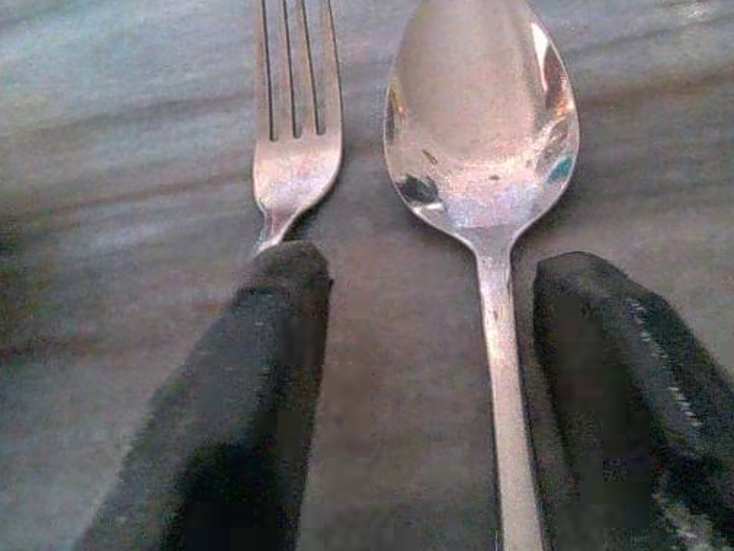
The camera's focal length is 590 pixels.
The scene depth at the fork at pixel <297, 118> is 5.9 inches.
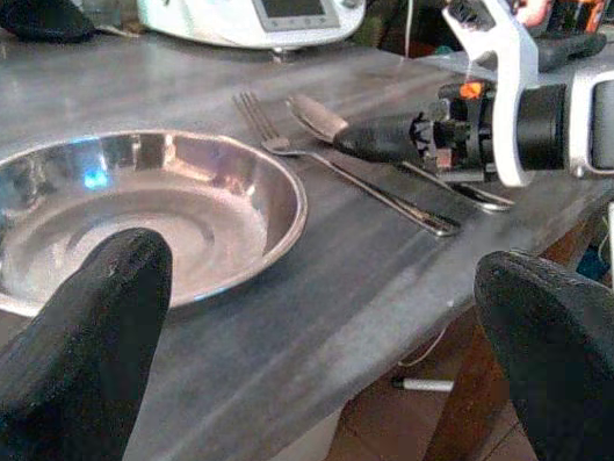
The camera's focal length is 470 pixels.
The scene depth at pixel <179, 115> is 16.0 inches.
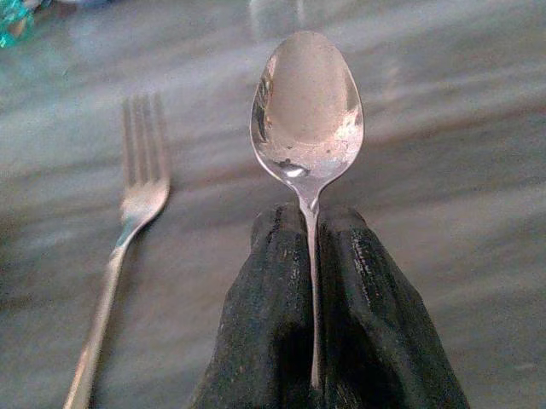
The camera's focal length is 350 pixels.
The scene depth at pixel <284, 74> is 5.1 inches.
